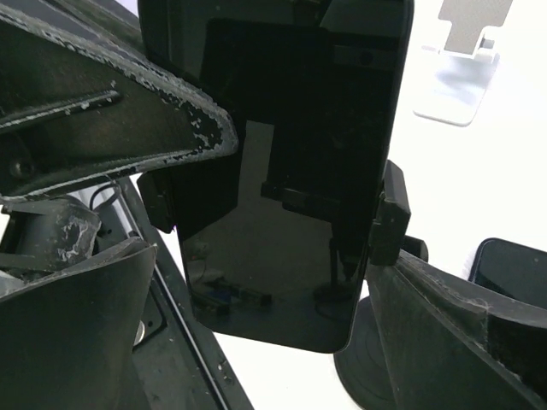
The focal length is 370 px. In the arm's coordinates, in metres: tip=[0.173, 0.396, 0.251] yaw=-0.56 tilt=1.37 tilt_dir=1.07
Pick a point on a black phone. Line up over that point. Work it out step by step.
Black phone: pixel (270, 207)
Where the gripper would land: (257, 248)
Error right in the picture ≈ 0.014 m
Error up in the picture ≈ 0.002 m
Picture right, in the arm's axes = (cos(yaw), sin(yaw)) = (cos(-0.56), sin(-0.56)) = (0.847, -0.531)
Picture up, in the arm's axes = (-sin(yaw), cos(yaw)) = (0.531, 0.847)
Move = error right * picture right + error up * picture up = 0.014 * (0.847, -0.531) + 0.002 * (0.531, 0.847) = (0.013, -0.006) m
Goal = tip + move = (0.173, 0.396) + (0.013, -0.006) = (0.186, 0.390) m
Distance to move = sqrt(0.013^2 + (-0.006)^2) = 0.014 m
Lined up to begin with (within 0.02 m)? 0.014 < 0.02, so yes
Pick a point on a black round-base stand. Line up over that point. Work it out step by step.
Black round-base stand: pixel (361, 366)
Where the gripper would land: (257, 248)
Error right in the picture ≈ 0.021 m
Error up in the picture ≈ -0.030 m
Picture right, in the arm's axes = (cos(yaw), sin(yaw)) = (cos(-0.56), sin(-0.56)) = (0.847, -0.531)
Picture up, in the arm's axes = (-sin(yaw), cos(yaw)) = (0.531, 0.847)
Move = error right * picture right + error up * picture up = 0.021 * (0.847, -0.531) + (-0.030) * (0.531, 0.847) = (0.002, -0.037) m
Goal = tip + move = (0.173, 0.396) + (0.002, -0.037) = (0.175, 0.359) m
Distance to move = sqrt(0.002^2 + (-0.037)^2) = 0.037 m
Lined up to begin with (within 0.02 m)? 0.037 >= 0.02, so no
